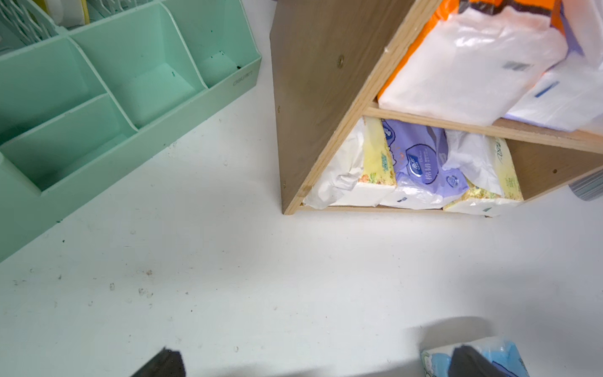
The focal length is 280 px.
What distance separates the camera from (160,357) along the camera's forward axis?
88 mm

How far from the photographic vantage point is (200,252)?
273 mm

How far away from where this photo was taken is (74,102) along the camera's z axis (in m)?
0.262

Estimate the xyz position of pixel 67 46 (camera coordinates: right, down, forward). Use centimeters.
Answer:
(-17.5, -9.9, 22.8)

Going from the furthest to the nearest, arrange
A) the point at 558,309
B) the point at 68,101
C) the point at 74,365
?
the point at 558,309
the point at 68,101
the point at 74,365

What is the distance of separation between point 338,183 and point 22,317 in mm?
260

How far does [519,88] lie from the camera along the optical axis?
0.154 metres

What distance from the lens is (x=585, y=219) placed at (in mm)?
484

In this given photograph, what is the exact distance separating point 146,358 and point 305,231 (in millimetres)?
174

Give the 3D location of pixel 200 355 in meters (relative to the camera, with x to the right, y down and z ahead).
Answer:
(-0.084, 0.132, 0.239)

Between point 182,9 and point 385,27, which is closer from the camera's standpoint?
point 385,27

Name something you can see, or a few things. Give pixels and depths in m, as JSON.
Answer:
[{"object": "shelf", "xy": [321, 60], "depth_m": 0.220}]

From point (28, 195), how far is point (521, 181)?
0.504m

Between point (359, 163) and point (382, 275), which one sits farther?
point (382, 275)

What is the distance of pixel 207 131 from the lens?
32.9 cm

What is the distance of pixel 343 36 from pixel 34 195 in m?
0.238

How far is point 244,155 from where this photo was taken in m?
0.330

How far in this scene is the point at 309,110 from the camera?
244 millimetres
